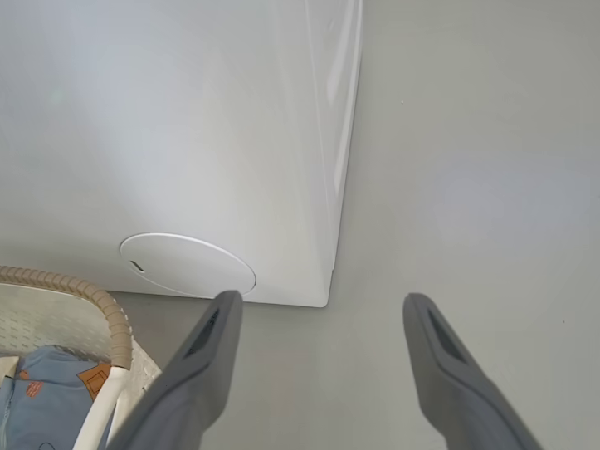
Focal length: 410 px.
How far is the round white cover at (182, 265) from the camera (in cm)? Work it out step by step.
True span ≈ 10.7 cm
Endpoints: (119, 254), (255, 279)
Span in pixels = √((255 − 119)² + (279 − 254)²) = 138 px
Depth = focal length × true span / span in pixels = 410 × 10.7 / 138 = 31.8 cm
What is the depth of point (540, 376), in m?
0.318
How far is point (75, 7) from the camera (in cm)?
14.5
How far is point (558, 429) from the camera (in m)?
0.297
